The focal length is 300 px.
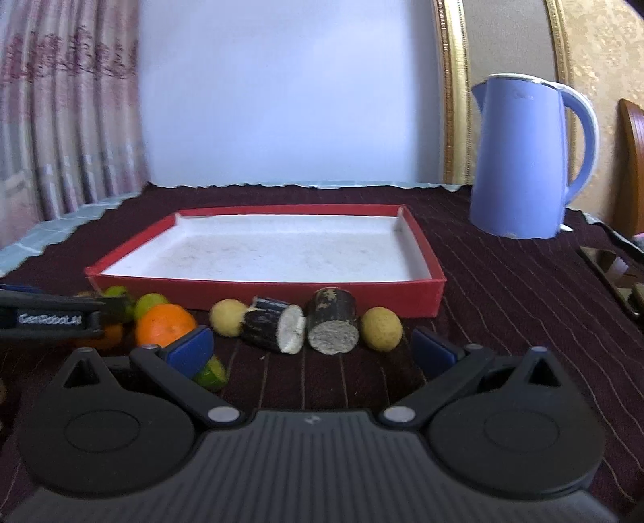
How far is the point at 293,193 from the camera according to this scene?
60.0 cm

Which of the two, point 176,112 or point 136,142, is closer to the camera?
point 176,112

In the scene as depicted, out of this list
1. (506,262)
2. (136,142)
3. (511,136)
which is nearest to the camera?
(506,262)

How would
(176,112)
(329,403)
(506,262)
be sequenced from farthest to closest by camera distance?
(176,112)
(506,262)
(329,403)

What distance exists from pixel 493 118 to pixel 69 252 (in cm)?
68.3

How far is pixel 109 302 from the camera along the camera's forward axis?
16.5cm

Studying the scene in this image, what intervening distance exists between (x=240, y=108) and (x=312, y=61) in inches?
12.05

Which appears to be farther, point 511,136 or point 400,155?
point 400,155

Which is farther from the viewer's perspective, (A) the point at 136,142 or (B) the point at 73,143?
(A) the point at 136,142

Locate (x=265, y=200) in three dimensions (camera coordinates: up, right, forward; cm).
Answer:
(10.2, -8.8, 55.8)

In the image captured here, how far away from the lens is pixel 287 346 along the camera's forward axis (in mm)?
185

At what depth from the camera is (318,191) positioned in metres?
0.607

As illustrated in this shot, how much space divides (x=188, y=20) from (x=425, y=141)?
1044 mm

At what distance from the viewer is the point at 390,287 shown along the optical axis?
0.664 feet

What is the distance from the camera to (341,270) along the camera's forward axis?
0.951 feet

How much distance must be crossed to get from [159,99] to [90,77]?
1.121ft

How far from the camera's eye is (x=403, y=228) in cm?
34.3

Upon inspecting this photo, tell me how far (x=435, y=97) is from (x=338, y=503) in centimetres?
95.7

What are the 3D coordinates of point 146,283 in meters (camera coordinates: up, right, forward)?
(-0.025, -0.143, 0.232)

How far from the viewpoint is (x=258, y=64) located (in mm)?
879

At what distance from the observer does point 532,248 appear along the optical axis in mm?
298

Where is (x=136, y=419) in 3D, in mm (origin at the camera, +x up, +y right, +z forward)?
(-35, -37, 49)

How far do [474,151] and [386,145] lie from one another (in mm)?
282
